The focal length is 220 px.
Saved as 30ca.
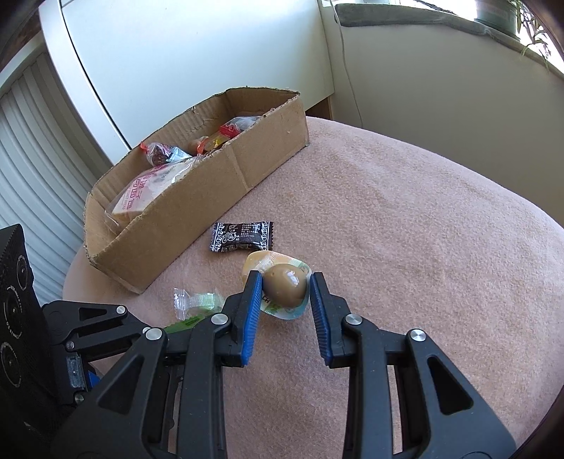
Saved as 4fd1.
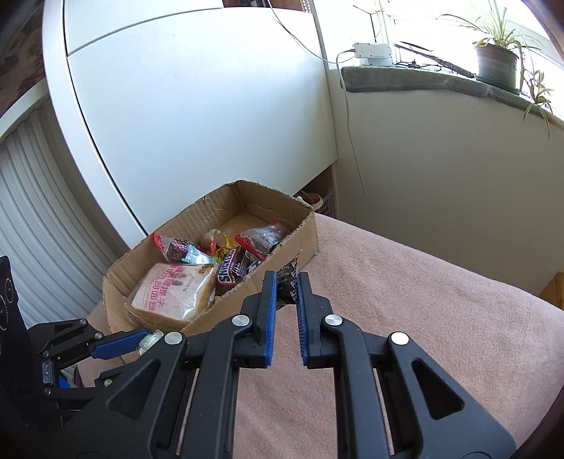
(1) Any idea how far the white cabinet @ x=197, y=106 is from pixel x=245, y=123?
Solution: 116 millimeters.
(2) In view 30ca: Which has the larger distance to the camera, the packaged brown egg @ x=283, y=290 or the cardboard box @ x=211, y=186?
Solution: The cardboard box.
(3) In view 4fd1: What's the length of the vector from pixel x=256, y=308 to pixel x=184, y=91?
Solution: 372 millimeters.
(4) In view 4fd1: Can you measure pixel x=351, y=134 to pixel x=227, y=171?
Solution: 410 millimeters.
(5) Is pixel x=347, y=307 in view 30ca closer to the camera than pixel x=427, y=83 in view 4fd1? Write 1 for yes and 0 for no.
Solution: 1
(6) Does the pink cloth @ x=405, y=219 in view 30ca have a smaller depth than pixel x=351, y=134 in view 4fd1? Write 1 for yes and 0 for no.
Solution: 1
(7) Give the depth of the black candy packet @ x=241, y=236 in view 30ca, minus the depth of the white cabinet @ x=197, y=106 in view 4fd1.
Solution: -161 millimeters.
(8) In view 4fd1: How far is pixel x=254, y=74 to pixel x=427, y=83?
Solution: 418 millimeters.
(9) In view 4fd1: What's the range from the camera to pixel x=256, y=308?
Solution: 91 millimeters.
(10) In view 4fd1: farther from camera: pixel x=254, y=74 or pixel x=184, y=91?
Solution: Pixel x=254, y=74.
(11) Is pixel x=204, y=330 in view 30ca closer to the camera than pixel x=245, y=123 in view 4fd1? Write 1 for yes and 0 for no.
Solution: 1
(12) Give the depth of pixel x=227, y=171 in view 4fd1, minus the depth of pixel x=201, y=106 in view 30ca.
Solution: 149 millimeters.
